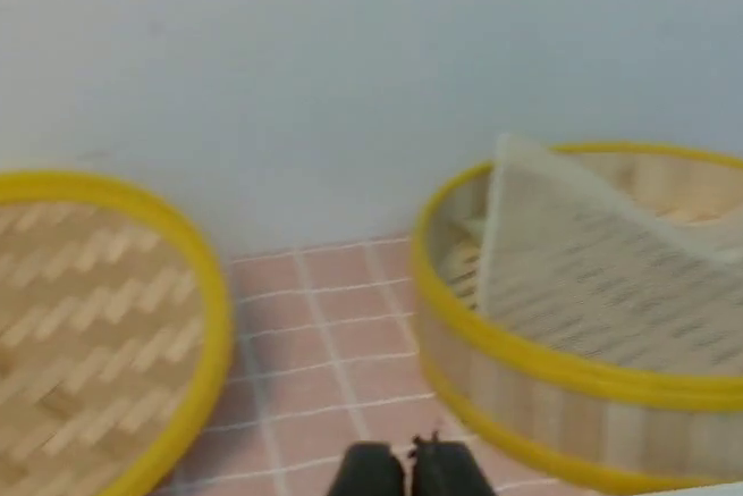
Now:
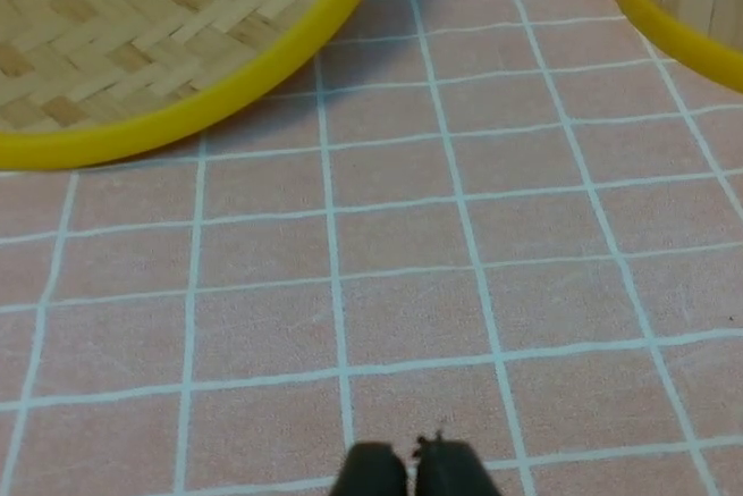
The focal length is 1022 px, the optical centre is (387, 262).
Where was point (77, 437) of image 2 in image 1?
out of view
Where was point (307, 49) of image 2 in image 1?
[168, 465]
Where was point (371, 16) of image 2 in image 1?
[221, 403]
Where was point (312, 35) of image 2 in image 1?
[172, 453]
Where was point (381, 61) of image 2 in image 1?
[231, 452]
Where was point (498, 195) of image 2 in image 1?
out of view
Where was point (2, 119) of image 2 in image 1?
out of view
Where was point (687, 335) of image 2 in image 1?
out of view
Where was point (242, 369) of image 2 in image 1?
out of view
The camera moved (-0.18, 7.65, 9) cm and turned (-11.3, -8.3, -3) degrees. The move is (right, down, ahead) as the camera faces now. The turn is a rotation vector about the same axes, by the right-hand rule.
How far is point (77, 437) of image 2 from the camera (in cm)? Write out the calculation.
Same point in image 1: out of view, so can't triangulate
Depth ~ 29.7 cm
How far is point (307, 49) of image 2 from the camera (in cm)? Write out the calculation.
Same point in image 1: (168, 465)
Lens distortion: small
Without the rotation = (168, 465) rotated by (11.3, 8.3, 3) degrees = (317, 251)
Shift in y = 251 - 49 = 202 px
Pixels from centre = 251 - 262 = -11 px
Depth = (focal length * move down - pixels from centre * move ahead) / shift = (1022 * 7.65 - (-11) * 9) / 202 = (7818.3 - (-99)) / 202 = 7917.3 / 202 = 39.2 cm
